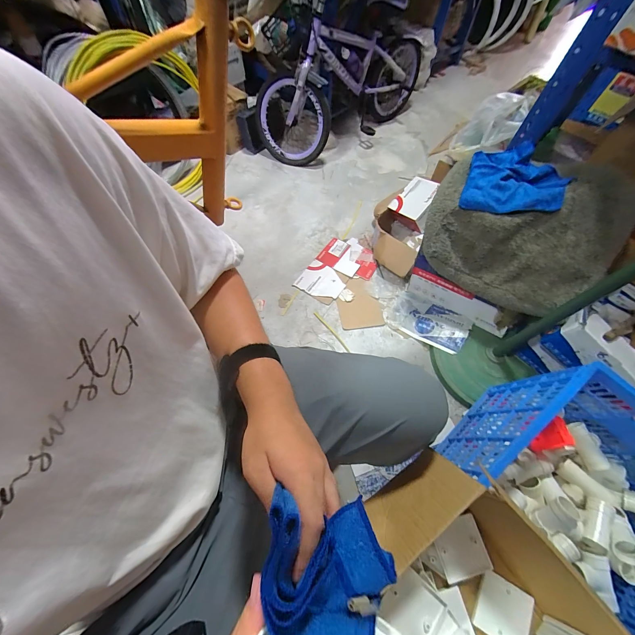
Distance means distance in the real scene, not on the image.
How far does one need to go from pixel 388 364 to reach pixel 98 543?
0.392 m

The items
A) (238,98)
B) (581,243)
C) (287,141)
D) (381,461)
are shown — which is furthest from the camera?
(287,141)

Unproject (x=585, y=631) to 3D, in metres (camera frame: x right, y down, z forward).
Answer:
(0.391, 0.458, 0.397)

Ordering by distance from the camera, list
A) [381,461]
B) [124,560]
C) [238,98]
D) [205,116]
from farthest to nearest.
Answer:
[238,98] → [205,116] → [381,461] → [124,560]

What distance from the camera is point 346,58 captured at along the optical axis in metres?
1.289

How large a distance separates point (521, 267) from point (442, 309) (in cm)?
33.0

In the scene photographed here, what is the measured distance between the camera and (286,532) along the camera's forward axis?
0.184 m

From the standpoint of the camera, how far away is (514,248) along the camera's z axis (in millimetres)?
851

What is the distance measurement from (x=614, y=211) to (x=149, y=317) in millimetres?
1077

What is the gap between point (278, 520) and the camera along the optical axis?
18.4cm

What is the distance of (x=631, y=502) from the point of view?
0.692 m

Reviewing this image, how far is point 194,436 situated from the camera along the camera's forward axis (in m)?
0.315

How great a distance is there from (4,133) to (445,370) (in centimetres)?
115.8

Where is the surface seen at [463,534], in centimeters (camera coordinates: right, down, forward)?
(26.3, 39.0, 49.5)

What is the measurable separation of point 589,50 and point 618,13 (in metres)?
0.061

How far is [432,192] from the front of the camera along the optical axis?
1.132 meters

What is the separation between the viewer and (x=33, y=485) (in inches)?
7.20

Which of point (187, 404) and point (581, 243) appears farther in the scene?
point (581, 243)

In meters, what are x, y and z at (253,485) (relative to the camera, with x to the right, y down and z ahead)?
(-0.054, 0.142, 0.235)

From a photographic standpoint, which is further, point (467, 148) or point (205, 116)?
point (467, 148)

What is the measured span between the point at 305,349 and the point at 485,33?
243.2 cm

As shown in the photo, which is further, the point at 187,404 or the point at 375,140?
the point at 375,140

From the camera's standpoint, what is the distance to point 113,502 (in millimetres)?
244
